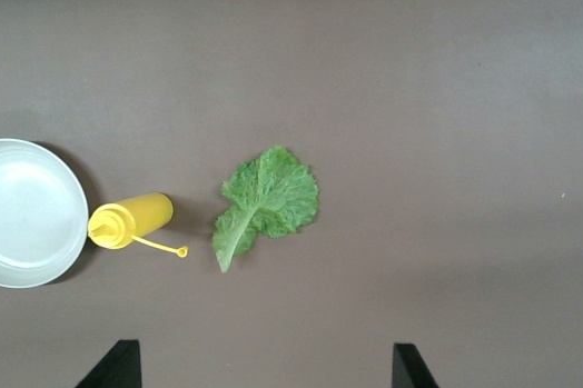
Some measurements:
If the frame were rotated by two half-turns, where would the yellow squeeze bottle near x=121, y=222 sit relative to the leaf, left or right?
left
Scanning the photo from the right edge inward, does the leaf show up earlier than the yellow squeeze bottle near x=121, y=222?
yes
